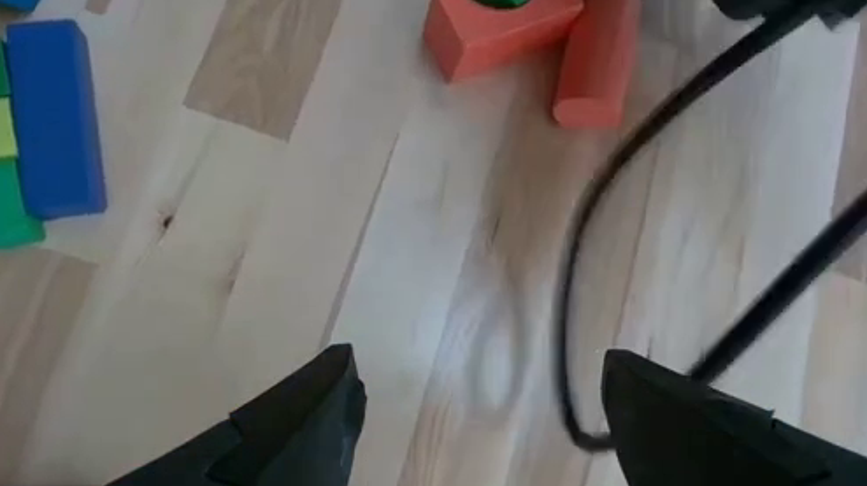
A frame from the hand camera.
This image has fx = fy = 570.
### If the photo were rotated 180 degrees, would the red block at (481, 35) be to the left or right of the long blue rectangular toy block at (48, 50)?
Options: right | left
left

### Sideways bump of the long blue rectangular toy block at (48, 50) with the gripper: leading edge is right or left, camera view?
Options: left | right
left

